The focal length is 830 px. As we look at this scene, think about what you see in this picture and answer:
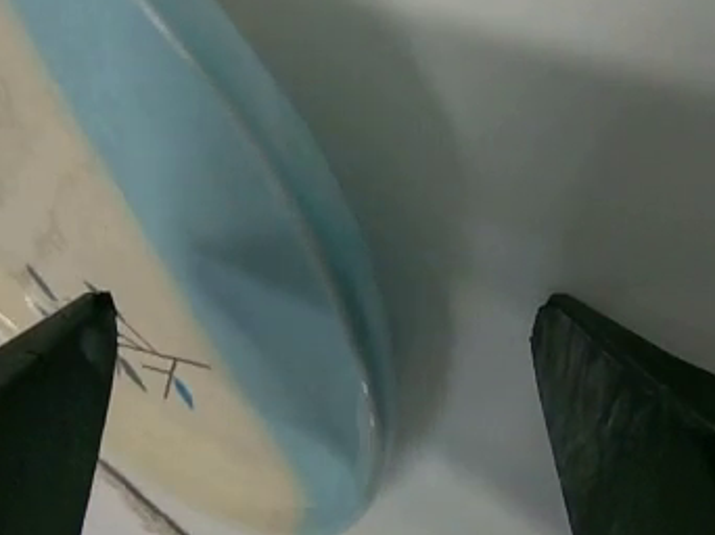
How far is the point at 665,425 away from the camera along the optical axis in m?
0.095

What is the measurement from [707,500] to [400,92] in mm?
88

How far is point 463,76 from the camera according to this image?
0.137 metres

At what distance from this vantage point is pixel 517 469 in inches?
6.42

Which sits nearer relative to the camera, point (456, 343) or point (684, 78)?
point (684, 78)

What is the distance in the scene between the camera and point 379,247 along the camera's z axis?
16.7cm

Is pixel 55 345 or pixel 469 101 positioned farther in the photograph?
pixel 469 101

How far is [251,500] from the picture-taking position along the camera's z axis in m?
0.211

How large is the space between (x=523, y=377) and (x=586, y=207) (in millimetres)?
37

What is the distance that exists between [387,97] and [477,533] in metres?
0.095

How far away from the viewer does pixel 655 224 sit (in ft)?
0.406

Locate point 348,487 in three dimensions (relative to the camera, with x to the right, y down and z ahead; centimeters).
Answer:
(-0.2, 4.7, 18.1)

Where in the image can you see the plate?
(36,122)

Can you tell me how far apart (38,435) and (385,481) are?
100mm

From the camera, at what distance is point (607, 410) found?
0.114 m

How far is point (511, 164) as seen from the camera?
0.137 m

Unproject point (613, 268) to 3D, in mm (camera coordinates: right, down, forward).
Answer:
(41, 0, 132)

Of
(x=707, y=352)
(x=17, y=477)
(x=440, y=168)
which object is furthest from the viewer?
(x=440, y=168)
